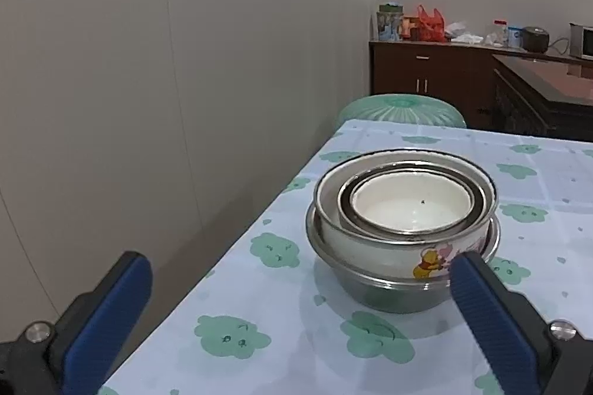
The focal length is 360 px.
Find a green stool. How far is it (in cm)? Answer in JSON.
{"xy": [401, 111], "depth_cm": 130.0}
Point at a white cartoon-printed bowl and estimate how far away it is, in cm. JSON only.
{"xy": [428, 259], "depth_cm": 23.4}
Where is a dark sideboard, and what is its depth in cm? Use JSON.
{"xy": [434, 70], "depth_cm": 258.6}
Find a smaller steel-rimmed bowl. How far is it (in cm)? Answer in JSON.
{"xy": [413, 206], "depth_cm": 30.0}
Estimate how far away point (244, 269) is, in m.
0.345
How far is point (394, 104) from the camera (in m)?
1.381
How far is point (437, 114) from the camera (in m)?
1.263
